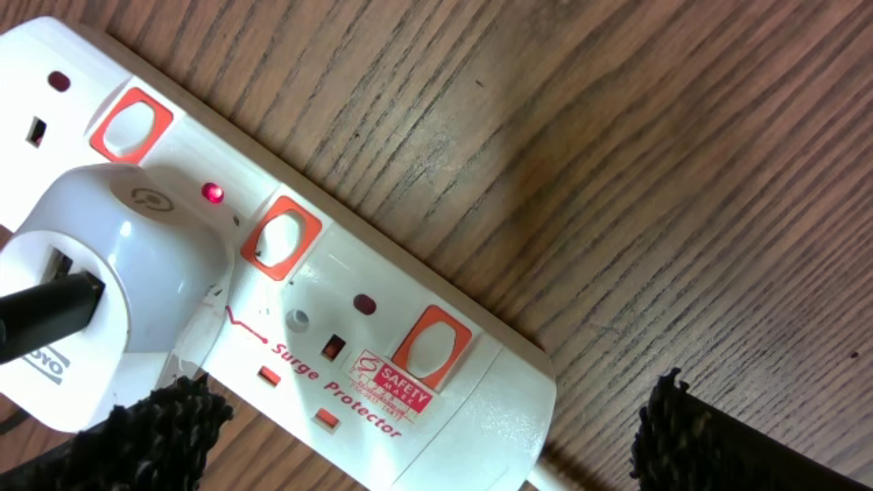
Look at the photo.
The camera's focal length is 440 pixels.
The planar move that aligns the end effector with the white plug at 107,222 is 72mm left and 35mm up.
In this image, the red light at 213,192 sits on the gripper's left.
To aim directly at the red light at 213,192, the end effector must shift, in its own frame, up.
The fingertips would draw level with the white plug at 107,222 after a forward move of 18mm.
